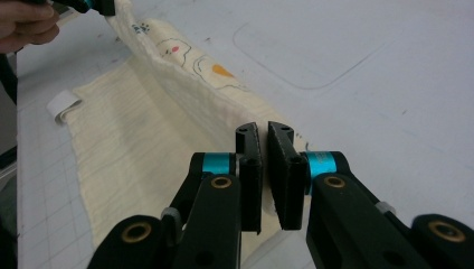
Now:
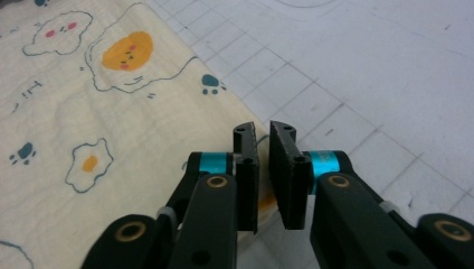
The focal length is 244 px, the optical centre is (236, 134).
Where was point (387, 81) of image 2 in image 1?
[359, 149]
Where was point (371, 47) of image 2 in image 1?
[351, 123]
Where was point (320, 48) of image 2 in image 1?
[315, 121]
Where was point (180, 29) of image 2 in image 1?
hidden
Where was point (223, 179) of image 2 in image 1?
on the gripper
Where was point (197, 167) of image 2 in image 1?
on the gripper
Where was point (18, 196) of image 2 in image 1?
[104, 216]
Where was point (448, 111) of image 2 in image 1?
[398, 174]
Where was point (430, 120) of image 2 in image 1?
[386, 179]
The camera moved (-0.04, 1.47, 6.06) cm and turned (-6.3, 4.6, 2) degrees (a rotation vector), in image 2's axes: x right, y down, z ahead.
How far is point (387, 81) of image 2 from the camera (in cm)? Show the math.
Same point in image 1: (359, 149)
Lens distortion: small
Corrected for the turn = (359, 149) rotated by (6.3, -4.6, -2) degrees = (335, 118)
Parallax in x = 335 - 387 = -52 px
Pixels from centre = 335 - 236 = 99 px
Depth = (focal length * move right - pixels from centre * move ahead) / parallax = (244 * (-0.04) - 99 * 6.06) / (-52) = (-9.76 - 599.94) / (-52) = -609.7 / (-52) = 11.7 cm
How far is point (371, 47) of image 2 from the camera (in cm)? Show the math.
Same point in image 1: (351, 123)
Lens distortion: small
Corrected for the turn = (351, 123) rotated by (6.3, -4.6, -2) degrees = (328, 93)
Parallax in y = 93 - 47 = 46 px
Pixels from centre = 93 - 134 = -41 px
Depth = (focal length * move down - pixels from centre * move ahead) / parallax = (244 * 1.47 - (-41) * 6.06) / 46 = (358.68 - (-248.46)) / 46 = 607.14 / 46 = 13.2 cm
